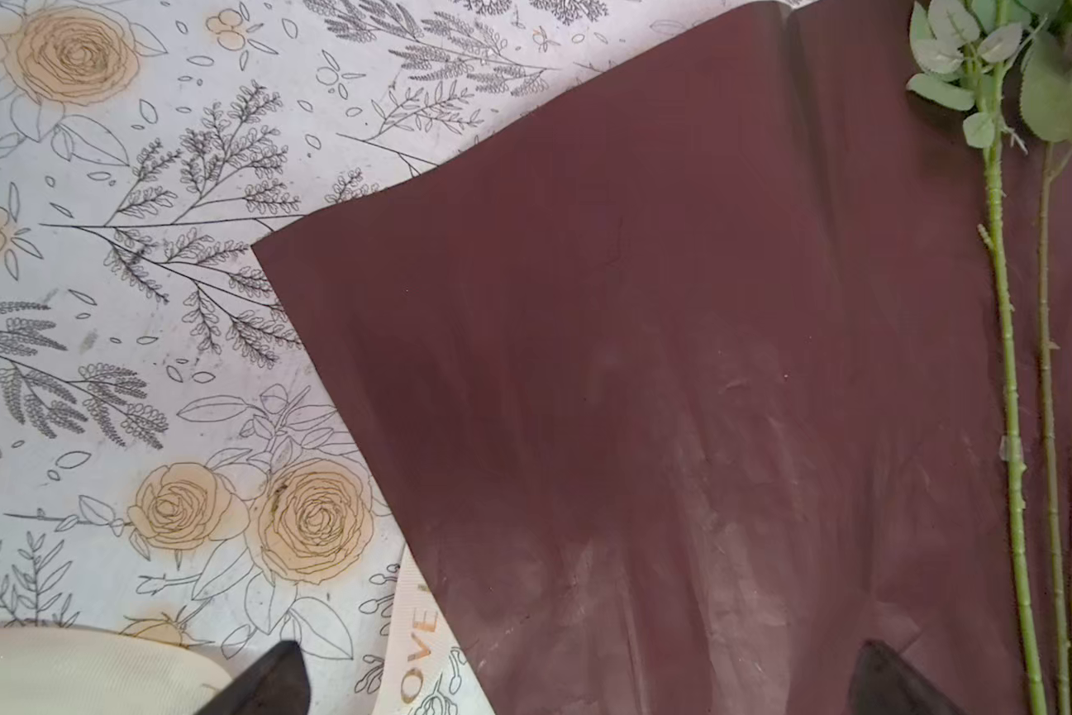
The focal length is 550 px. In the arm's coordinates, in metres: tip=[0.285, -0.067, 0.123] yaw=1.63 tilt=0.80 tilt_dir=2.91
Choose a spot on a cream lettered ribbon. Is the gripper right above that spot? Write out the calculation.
Cream lettered ribbon: pixel (413, 657)
Going straight down, the gripper lands at: (488, 599)
Offset right in the image ≈ -0.024 m
Offset up in the image ≈ -0.017 m
Image right, in the arm's axes = (cos(yaw), sin(yaw)) = (cos(1.63), sin(1.63)) = (-0.059, 0.998)
Image up, in the arm's axes = (-sin(yaw), cos(yaw)) = (-0.998, -0.059)
Move = offset right * image right + offset up * image up = -0.024 * (-0.059, 0.998) + (-0.017) * (-0.998, -0.059) = (0.018, -0.023) m
New position = tip + move = (0.285, -0.067) + (0.018, -0.023) = (0.303, -0.090) m
Length of the move = sqrt(0.018^2 + (-0.023)^2) = 0.029 m
Lined up (within 0.02 m)? 0.029 >= 0.02, so no
